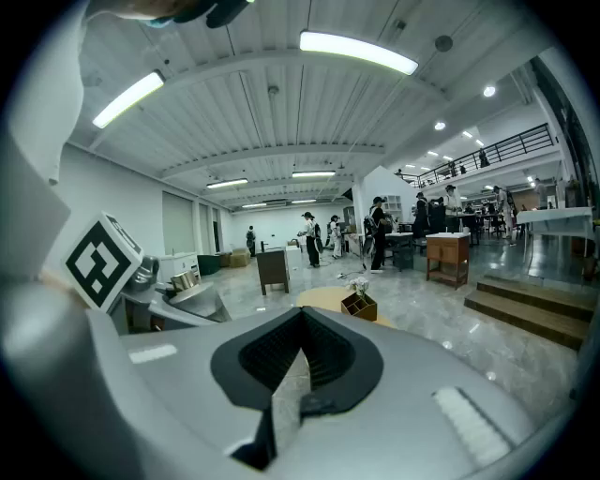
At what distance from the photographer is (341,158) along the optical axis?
3.334 m

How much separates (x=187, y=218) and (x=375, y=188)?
655.7cm

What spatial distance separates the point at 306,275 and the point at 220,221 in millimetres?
3741

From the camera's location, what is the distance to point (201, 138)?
1.866m

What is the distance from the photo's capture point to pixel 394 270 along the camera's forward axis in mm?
2648

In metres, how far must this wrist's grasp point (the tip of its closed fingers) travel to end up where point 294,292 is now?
2.381

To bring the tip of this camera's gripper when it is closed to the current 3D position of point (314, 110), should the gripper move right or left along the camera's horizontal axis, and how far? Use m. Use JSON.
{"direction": "right", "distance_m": 0.200}

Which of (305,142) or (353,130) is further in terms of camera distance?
(305,142)

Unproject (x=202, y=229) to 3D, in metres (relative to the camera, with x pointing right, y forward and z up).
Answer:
(-3.601, 4.496, 0.320)

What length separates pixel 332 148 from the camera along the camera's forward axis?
2.642m

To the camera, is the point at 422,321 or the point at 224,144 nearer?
the point at 422,321

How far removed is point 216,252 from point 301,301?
191.76 inches

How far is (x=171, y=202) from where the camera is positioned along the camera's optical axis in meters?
3.147

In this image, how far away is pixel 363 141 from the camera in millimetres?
2528

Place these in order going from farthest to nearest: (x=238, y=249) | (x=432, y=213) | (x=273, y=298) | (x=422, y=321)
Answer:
1. (x=238, y=249)
2. (x=432, y=213)
3. (x=273, y=298)
4. (x=422, y=321)

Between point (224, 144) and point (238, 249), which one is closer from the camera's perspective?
point (224, 144)

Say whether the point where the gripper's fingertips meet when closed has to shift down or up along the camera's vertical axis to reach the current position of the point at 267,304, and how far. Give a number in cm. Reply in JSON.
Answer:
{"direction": "down", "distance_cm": 93.4}

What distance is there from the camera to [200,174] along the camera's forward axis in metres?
3.146

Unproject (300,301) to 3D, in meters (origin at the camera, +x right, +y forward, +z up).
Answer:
(-0.010, 1.085, -0.512)

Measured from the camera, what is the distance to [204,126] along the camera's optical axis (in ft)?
5.323

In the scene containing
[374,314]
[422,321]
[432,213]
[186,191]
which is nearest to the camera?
[374,314]

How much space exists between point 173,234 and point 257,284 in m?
2.964

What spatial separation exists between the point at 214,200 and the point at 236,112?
3.901 metres

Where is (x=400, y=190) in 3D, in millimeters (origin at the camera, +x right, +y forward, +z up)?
(3806, 4652, 1821)

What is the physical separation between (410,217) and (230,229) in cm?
687.1

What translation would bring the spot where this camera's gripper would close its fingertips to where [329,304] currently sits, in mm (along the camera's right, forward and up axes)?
(211, 869, -434)

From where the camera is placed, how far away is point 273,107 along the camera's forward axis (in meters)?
1.582
